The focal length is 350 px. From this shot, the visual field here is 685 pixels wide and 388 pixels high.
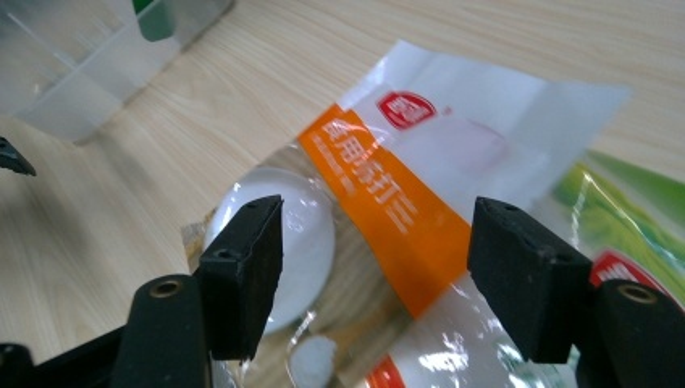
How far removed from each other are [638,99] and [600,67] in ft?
0.101

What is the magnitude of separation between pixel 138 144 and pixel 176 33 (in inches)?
4.39

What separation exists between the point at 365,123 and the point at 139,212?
7.26 inches

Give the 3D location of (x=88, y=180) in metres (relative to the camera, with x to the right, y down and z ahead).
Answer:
(-0.215, -0.011, 0.295)

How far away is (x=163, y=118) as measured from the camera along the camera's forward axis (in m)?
0.304

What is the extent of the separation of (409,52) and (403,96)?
0.110 feet

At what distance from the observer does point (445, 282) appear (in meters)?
0.131

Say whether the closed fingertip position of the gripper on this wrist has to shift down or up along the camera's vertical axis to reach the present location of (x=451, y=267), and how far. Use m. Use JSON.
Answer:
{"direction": "down", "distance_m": 0.021}

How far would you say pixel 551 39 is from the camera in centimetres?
23.6

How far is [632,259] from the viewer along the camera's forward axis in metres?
0.128

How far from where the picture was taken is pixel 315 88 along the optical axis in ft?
0.894

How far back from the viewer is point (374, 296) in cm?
14.1

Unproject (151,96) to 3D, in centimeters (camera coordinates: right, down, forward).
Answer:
(-17.7, -9.0, 32.4)

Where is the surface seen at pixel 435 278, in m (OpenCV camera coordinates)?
(0.035, 0.032, 0.133)

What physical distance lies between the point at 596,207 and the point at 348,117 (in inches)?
5.08

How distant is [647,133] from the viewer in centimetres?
19.0

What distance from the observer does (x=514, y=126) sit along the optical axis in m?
0.147

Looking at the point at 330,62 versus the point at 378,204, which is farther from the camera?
the point at 330,62

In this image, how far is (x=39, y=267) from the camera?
0.264 m

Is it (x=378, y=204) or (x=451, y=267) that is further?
(x=378, y=204)

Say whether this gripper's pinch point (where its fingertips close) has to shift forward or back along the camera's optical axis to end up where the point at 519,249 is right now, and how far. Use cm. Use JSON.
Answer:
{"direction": "back", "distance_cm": 3.7}

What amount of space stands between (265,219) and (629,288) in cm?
7.7

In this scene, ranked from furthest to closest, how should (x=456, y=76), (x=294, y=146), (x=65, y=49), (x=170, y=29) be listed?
(x=65, y=49), (x=170, y=29), (x=294, y=146), (x=456, y=76)

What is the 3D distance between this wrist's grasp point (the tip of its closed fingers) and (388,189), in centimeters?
5.6

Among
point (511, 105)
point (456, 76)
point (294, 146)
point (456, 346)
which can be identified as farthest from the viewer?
point (294, 146)

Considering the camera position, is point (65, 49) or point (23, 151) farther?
point (65, 49)

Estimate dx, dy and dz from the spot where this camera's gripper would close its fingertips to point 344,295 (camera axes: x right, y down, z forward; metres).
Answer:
(-0.008, 0.037, 0.039)
